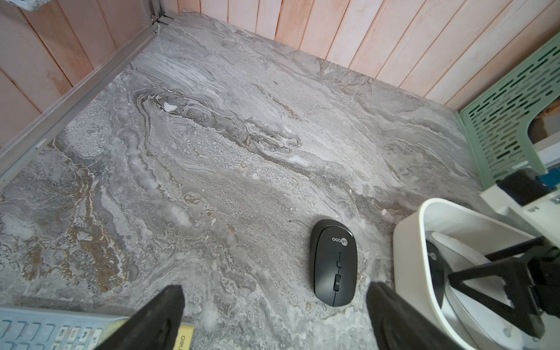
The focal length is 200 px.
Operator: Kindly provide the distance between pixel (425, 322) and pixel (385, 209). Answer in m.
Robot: 0.284 meters
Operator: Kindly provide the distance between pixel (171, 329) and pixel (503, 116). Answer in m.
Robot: 0.635 meters
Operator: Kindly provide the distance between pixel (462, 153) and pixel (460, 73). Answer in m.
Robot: 0.184 meters
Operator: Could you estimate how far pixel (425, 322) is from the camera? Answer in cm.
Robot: 6.5 centimeters
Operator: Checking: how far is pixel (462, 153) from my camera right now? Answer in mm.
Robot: 439 millimeters
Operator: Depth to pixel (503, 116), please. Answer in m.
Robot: 0.405 meters
